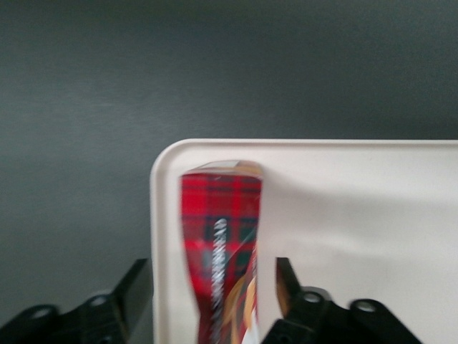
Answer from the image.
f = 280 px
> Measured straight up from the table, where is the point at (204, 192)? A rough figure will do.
4 inches.
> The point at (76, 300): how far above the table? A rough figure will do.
0 inches.
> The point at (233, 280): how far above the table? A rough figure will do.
4 inches.
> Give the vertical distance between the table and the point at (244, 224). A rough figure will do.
4 inches.
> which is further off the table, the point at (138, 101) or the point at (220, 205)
The point at (220, 205).
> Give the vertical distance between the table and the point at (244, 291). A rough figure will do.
4 inches.
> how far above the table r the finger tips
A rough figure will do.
3 inches.
